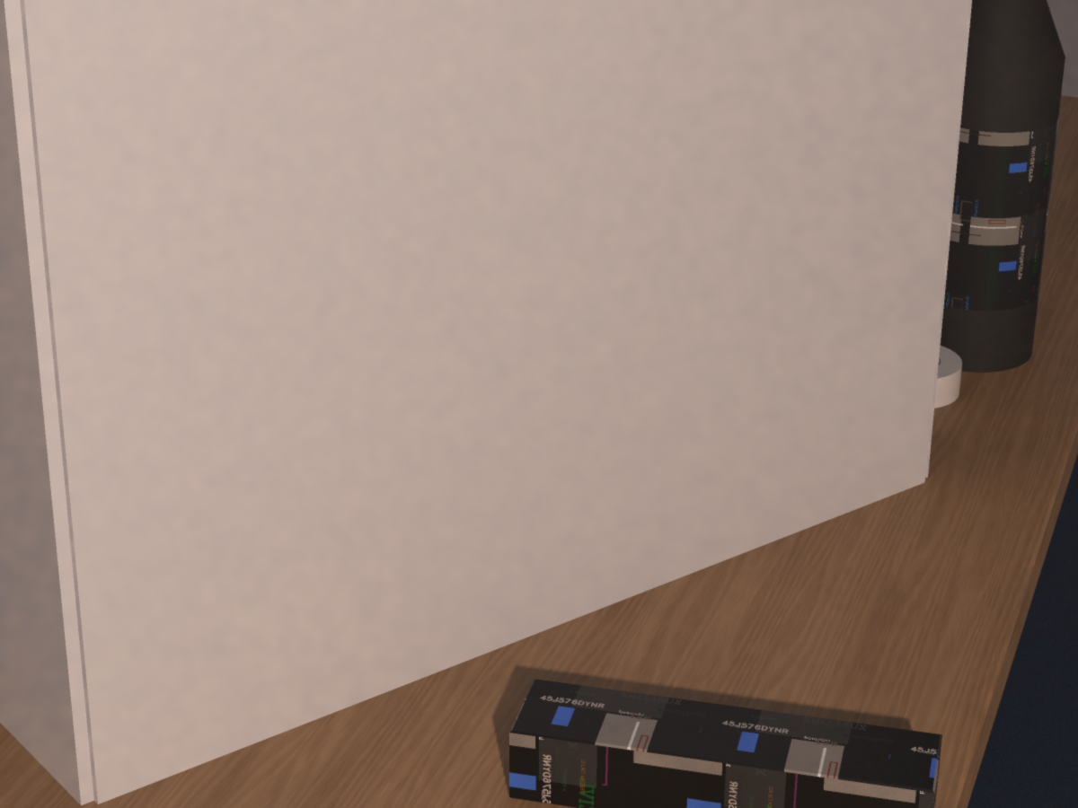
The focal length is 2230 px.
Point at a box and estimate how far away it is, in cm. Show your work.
Location: (708, 755)
Edge pixels: (510, 737), (935, 795)
Apparent span = sqrt((935 - 510)**2 + (795 - 737)**2) = 429 px
Physical span ~ 17.4 cm
Depth = focal length * physical span / apparent span = 2230 * 17.4 / 429 = 90.4 cm
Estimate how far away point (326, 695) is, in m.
0.99
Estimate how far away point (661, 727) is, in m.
0.93
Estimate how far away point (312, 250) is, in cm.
89.9
